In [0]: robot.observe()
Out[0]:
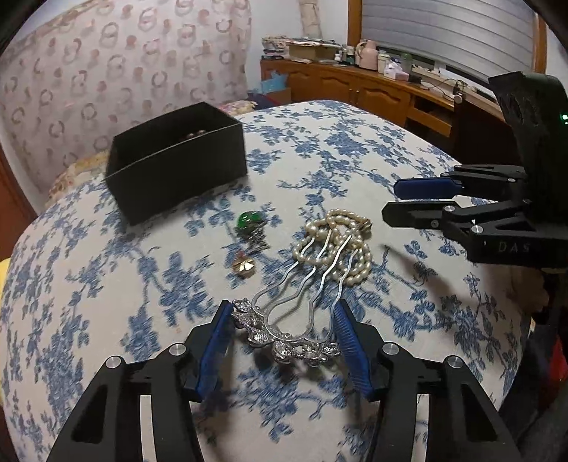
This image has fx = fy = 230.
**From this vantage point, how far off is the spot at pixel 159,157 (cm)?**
15.9 cm

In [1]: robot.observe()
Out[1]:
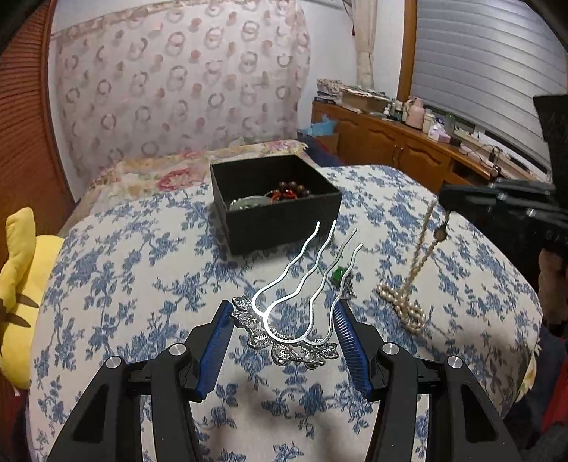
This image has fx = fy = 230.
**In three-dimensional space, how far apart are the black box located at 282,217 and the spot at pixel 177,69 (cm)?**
196.8 cm

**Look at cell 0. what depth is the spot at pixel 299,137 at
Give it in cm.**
28.5 cm

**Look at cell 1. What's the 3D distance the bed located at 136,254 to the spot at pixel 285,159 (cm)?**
24.3 cm

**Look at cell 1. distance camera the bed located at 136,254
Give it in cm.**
23.1 cm

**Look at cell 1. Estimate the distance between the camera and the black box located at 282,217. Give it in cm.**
23.1 cm

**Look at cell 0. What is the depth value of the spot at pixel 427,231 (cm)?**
17.2 cm

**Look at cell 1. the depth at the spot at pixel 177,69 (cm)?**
138.7 cm

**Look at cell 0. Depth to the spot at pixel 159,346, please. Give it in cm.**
11.1 cm

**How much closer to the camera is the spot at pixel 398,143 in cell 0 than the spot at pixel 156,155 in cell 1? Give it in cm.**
145.2 cm

